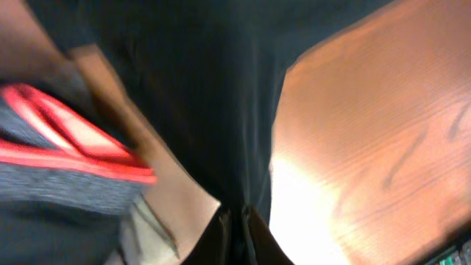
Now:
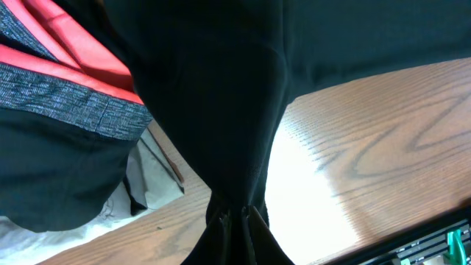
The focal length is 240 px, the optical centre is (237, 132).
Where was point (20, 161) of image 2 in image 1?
[29, 248]
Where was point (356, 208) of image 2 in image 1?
[348, 245]
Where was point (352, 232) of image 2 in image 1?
out of view
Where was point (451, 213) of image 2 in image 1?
[438, 241]
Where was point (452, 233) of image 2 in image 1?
[444, 261]
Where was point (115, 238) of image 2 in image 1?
out of view
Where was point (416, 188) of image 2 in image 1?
[400, 221]
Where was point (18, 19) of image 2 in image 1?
[36, 130]
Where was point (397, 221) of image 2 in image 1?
[389, 255]
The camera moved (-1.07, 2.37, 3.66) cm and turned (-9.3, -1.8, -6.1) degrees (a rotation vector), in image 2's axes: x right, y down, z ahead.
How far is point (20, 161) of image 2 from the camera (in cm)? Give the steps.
In image 1: (29, 248)
Lens distortion: small
With the camera's turn undone = (29, 248) rotated by (9.3, 1.8, 6.1) degrees = (44, 181)
Parallax in x = 44 - 20 = 24 px
Pixels from centre = 44 - 237 = -193 px
Depth = (focal length * move right - pixels from centre * move ahead) / parallax = (240 * (-1.07) - (-193) * 3.66) / 24 = (-256.8 - (-706.38)) / 24 = 449.58 / 24 = 18.7 cm
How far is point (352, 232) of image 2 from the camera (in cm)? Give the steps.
In image 1: out of view, so can't triangulate
Depth by eye: about 39.8 cm
